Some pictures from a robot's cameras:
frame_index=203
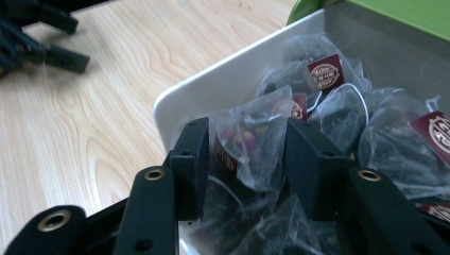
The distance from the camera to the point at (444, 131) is seventy-seven millimetres.
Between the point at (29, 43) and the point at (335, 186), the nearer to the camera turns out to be the point at (335, 186).
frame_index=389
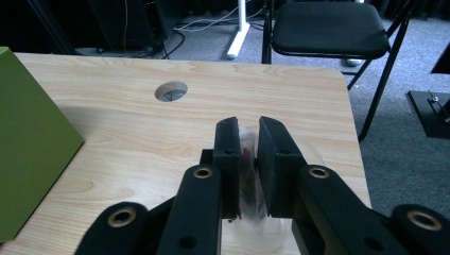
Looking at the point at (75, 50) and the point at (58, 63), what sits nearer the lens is the point at (58, 63).
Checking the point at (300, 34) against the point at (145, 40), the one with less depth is the point at (300, 34).
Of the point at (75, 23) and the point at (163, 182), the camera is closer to the point at (163, 182).
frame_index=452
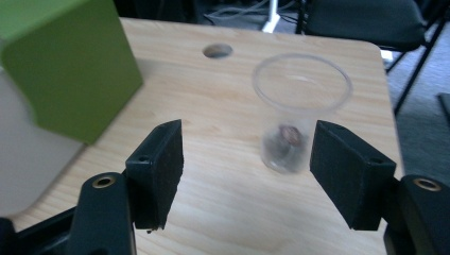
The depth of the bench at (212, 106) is two hundred ninety-three millimetres.
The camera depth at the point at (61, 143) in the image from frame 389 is two hundred fifty-five millimetres.
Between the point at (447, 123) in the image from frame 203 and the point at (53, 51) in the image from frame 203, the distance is three hundred eleven millimetres.
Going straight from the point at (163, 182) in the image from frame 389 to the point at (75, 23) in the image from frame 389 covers one thousand five hundred thirty-nine millimetres.
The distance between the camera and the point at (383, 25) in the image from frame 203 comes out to one hundred nineteen millimetres.
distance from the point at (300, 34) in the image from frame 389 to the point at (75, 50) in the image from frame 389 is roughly one thousand four hundred twenty millimetres
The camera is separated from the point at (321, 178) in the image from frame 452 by ninety-six millimetres.
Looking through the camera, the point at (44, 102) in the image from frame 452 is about one hundred ninety-nine millimetres away.
